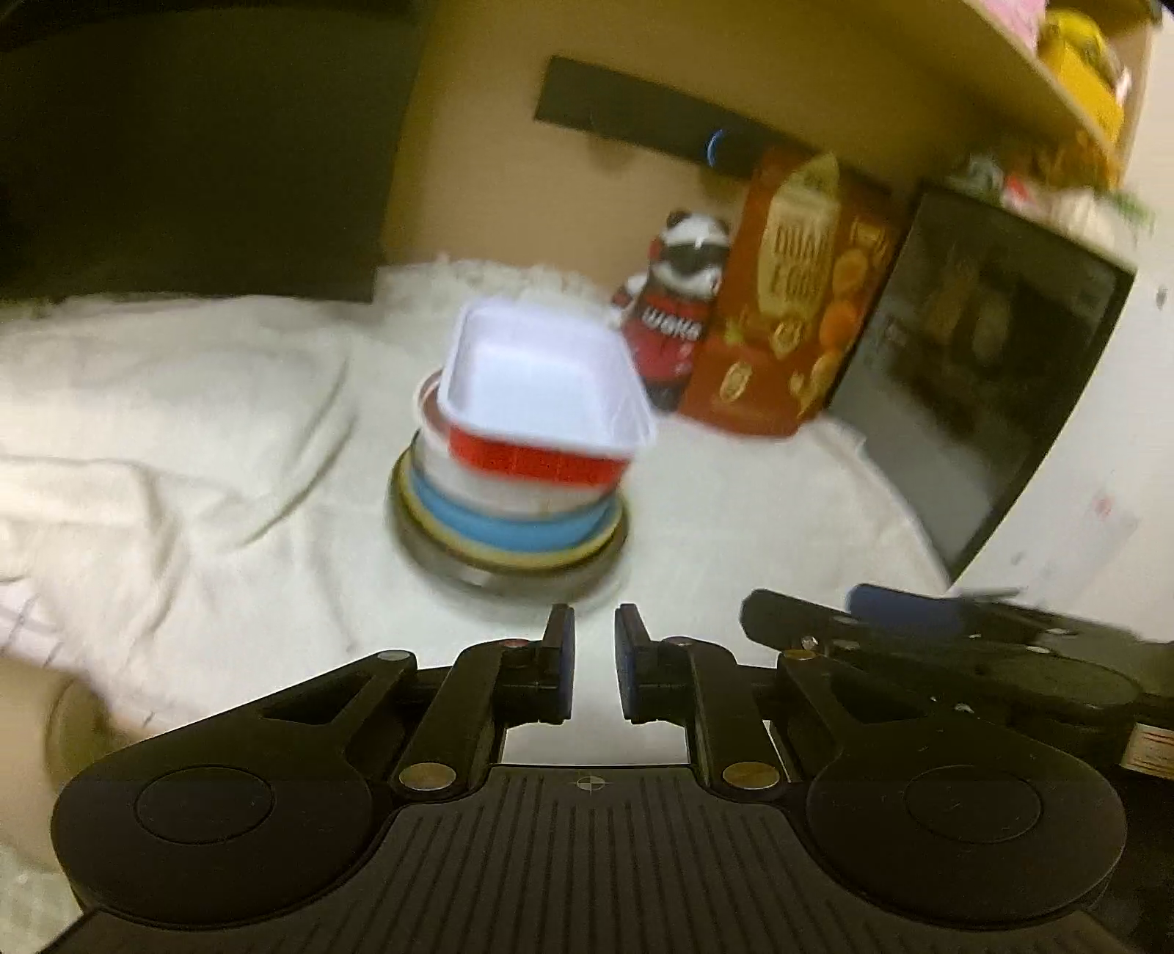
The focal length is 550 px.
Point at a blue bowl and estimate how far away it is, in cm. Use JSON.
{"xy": [500, 525], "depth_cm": 34.1}
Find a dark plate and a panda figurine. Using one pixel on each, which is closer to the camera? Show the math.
Dark plate: pixel (505, 579), depth ≈ 35.0 cm
Panda figurine: pixel (679, 309), depth ≈ 58.9 cm
Compare the depths: 35.0 < 58.9
Closer to the camera: dark plate
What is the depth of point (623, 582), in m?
0.440
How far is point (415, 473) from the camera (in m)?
0.351
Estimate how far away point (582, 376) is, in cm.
40.5
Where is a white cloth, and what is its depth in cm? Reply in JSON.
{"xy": [183, 456], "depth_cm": 37.3}
